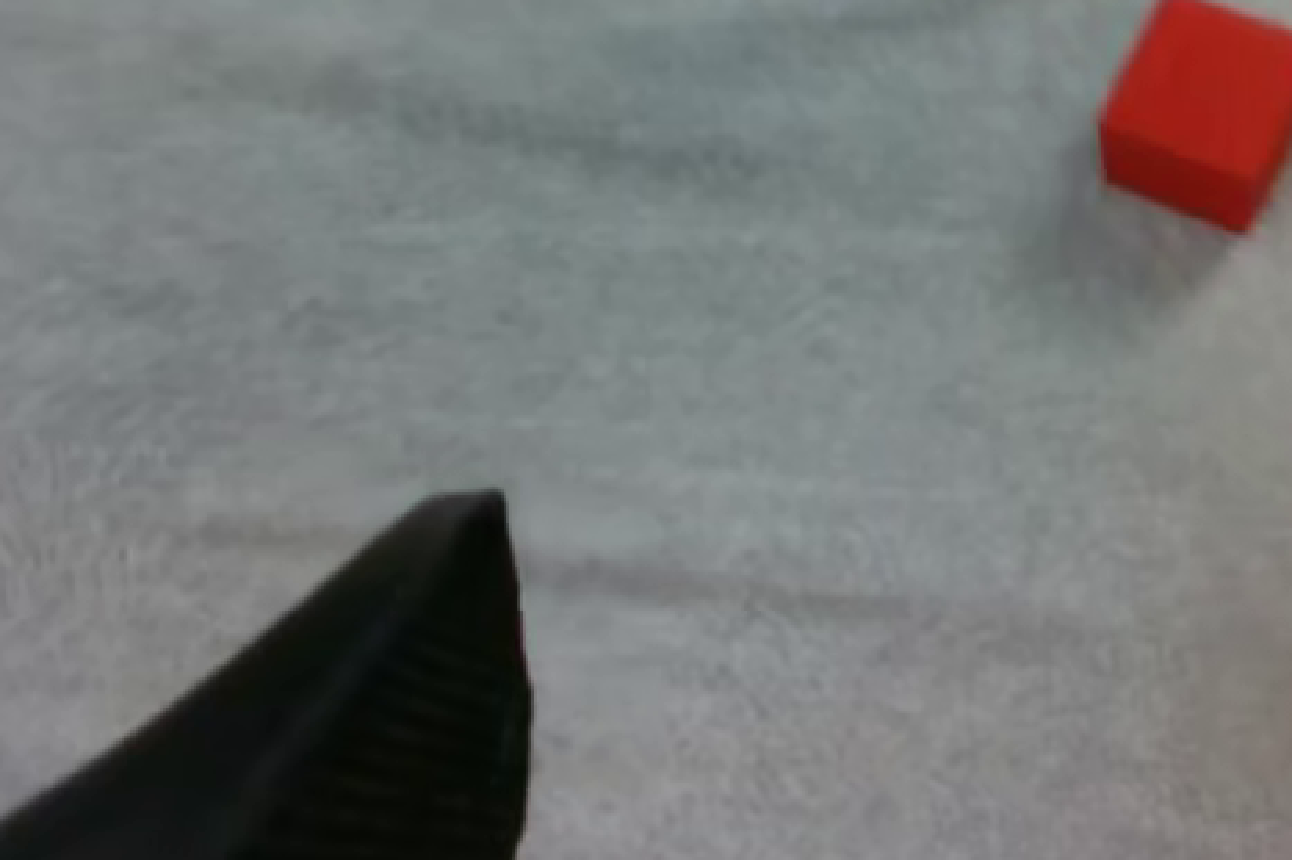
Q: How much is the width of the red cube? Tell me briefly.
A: It's about 4.2 cm across.
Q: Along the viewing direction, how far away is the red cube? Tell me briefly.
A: Somewhere near 39.2 cm.
